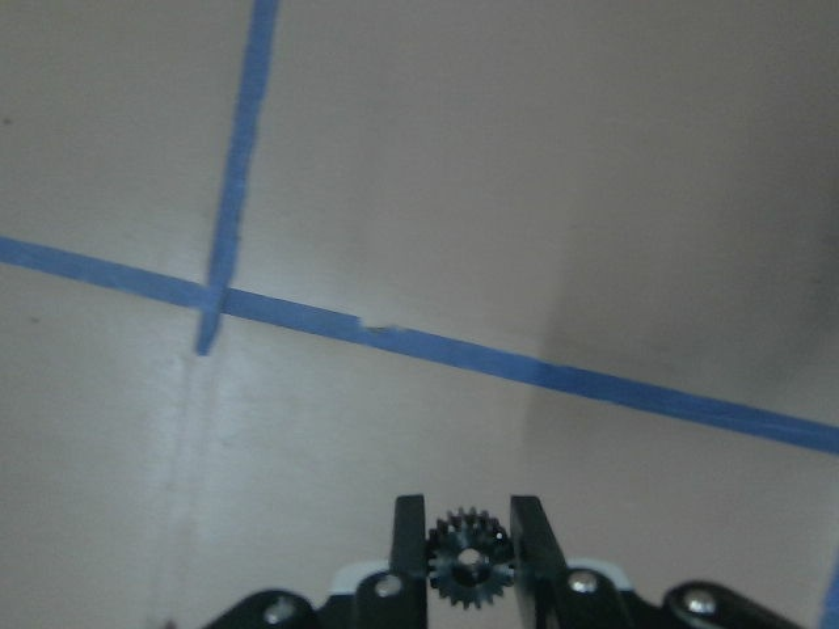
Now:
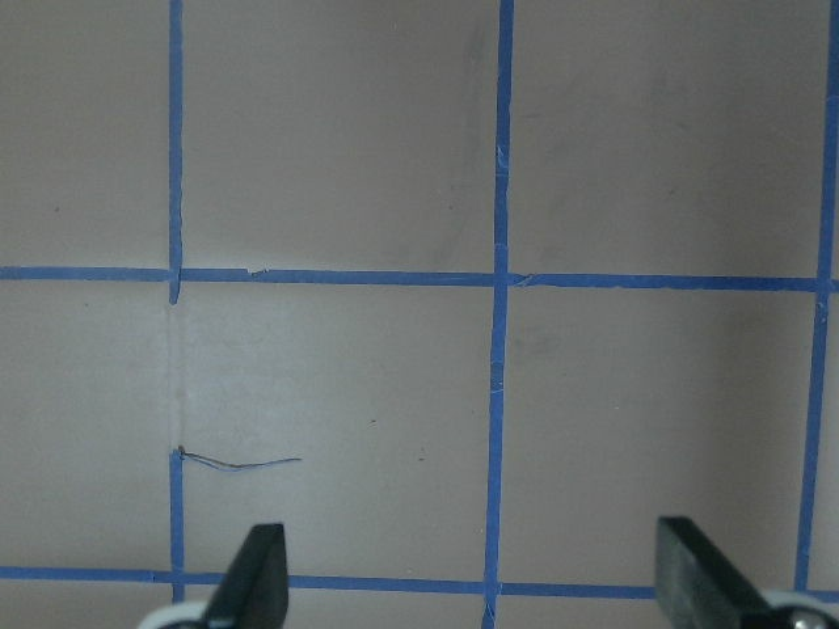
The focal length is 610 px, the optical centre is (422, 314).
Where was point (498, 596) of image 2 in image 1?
out of view
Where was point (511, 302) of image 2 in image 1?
out of view
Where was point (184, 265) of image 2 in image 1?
[231, 283]
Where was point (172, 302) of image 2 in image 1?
[199, 350]
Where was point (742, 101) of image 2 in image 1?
out of view
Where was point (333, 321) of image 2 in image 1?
[514, 456]
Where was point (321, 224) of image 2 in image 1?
[533, 257]
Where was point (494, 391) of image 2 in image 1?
out of view
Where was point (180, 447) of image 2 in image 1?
[169, 624]
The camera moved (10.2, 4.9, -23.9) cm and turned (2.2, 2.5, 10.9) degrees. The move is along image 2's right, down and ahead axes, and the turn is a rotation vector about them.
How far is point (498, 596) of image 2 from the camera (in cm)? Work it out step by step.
Same point in image 1: out of view, so can't triangulate
Depth ≈ 47.6 cm
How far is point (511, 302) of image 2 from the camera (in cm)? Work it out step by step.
Same point in image 1: out of view, so can't triangulate
Depth ≈ 45.9 cm
